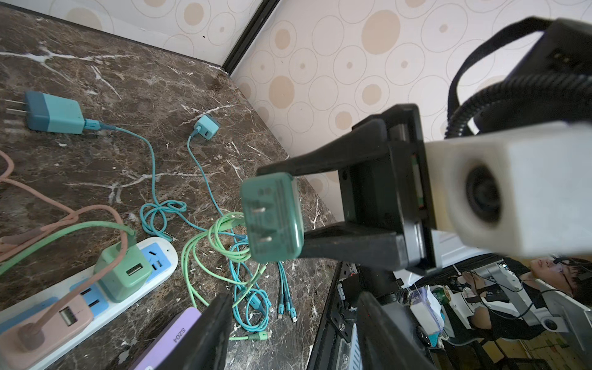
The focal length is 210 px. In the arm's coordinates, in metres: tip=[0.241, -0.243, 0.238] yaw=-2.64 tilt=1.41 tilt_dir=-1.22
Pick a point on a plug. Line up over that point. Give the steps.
Plug: pixel (272, 217)
Spot straight below the gripper: below the picture
Gap right in the picture ≈ -0.022 m
Gap up in the picture ≈ 0.028 m
Picture right, in the arm's axes = (cos(yaw), sin(yaw)) = (cos(-2.64), sin(-2.64)) = (-0.877, -0.481)
Picture up, in the arm's axes = (-sin(yaw), cos(yaw)) = (0.481, -0.877)
Move = gap right × picture right + gap up × picture up = -0.022 × (-0.877, -0.481) + 0.028 × (0.481, -0.877) = (0.033, -0.014) m
Goal = tip + move = (0.241, -0.243) + (0.033, -0.014) = (0.274, -0.257) m
Length of the move = √(0.033² + (-0.014)²) = 0.036 m
Already lined up (within 0.02 m)? 0.036 ≥ 0.02, so no
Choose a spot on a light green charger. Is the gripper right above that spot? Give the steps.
Light green charger: pixel (123, 272)
Spot straight below the gripper: below the picture
Gap right in the picture ≈ -0.058 m
Gap up in the picture ≈ 0.058 m
Picture right, in the arm's axes = (cos(yaw), sin(yaw)) = (cos(-2.64), sin(-2.64)) = (-0.877, -0.481)
Picture up, in the arm's axes = (-sin(yaw), cos(yaw)) = (0.481, -0.877)
Move = gap right × picture right + gap up × picture up = -0.058 × (-0.877, -0.481) + 0.058 × (0.481, -0.877) = (0.079, -0.023) m
Goal = tip + move = (0.241, -0.243) + (0.079, -0.023) = (0.320, -0.266) m
Length of the move = √(0.079² + (-0.023)²) = 0.082 m
Lined up (within 0.02 m)? 0.082 ≥ 0.02, so no
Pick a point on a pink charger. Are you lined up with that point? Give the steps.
Pink charger: pixel (48, 323)
Spot straight below the gripper: below the picture
Gap right in the picture ≈ -0.081 m
Gap up in the picture ≈ 0.015 m
Picture right, in the arm's axes = (cos(yaw), sin(yaw)) = (cos(-2.64), sin(-2.64)) = (-0.877, -0.481)
Picture up, in the arm's axes = (-sin(yaw), cos(yaw)) = (0.481, -0.877)
Move = gap right × picture right + gap up × picture up = -0.081 × (-0.877, -0.481) + 0.015 × (0.481, -0.877) = (0.078, 0.026) m
Goal = tip + move = (0.241, -0.243) + (0.078, 0.026) = (0.319, -0.217) m
Length of the move = √(0.078² + 0.026²) = 0.082 m
Lined up (within 0.02 m)? 0.082 ≥ 0.02, so no
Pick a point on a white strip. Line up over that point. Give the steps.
White strip: pixel (166, 253)
Spot straight below the gripper: below the picture
Gap right in the picture ≈ -0.027 m
Gap up in the picture ≈ 0.112 m
Picture right, in the arm's axes = (cos(yaw), sin(yaw)) = (cos(-2.64), sin(-2.64)) = (-0.877, -0.481)
Picture up, in the arm's axes = (-sin(yaw), cos(yaw)) = (0.481, -0.877)
Move = gap right × picture right + gap up × picture up = -0.027 × (-0.877, -0.481) + 0.112 × (0.481, -0.877) = (0.078, -0.085) m
Goal = tip + move = (0.241, -0.243) + (0.078, -0.085) = (0.319, -0.328) m
Length of the move = √(0.078² + (-0.085)²) = 0.115 m
Already lined up (within 0.02 m)? 0.115 ≥ 0.02, so no
